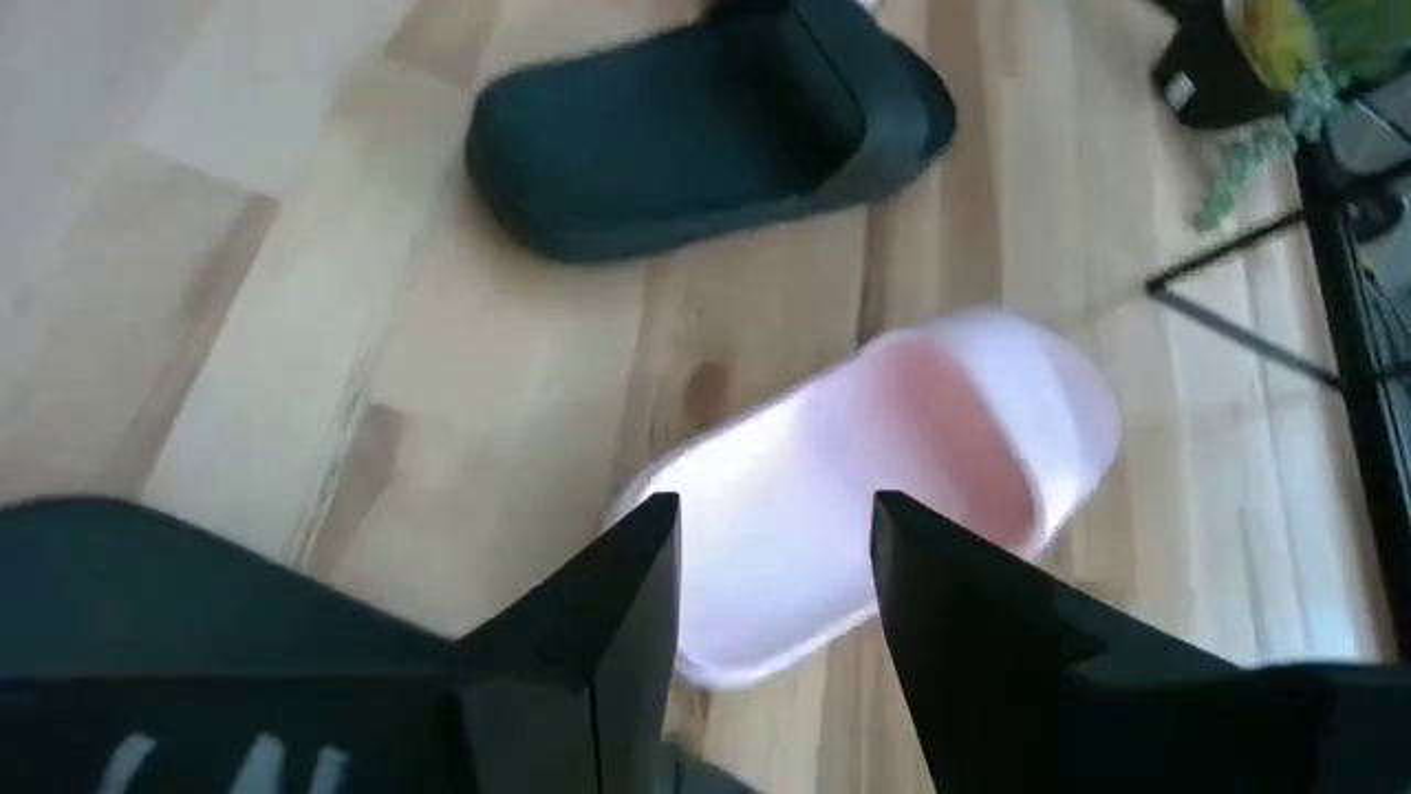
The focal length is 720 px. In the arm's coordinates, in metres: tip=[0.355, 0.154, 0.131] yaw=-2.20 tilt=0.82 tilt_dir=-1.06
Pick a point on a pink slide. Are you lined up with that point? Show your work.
Pink slide: at (812, 490)
Going straight down, the gripper lands at: (577, 598)
Offset right in the picture ≈ 0.077 m
Offset up in the picture ≈ 0.039 m
Picture right, in the arm's axes = (cos(yaw), sin(yaw)) = (cos(-2.20), sin(-2.20)) = (-0.589, -0.808)
Picture up, in the arm's axes = (-sin(yaw), cos(yaw)) = (0.808, -0.589)
Move = offset right × picture right + offset up × picture up = 0.077 × (-0.589, -0.808) + 0.039 × (0.808, -0.589) = (-0.014, -0.085) m
New position = tip + move = (0.355, 0.154) + (-0.014, -0.085) = (0.341, 0.069) m
Length of the move = √((-0.014)² + (-0.085)²) = 0.086 m
Lined up (within 0.02 m)? 0.086 ≥ 0.02, so no
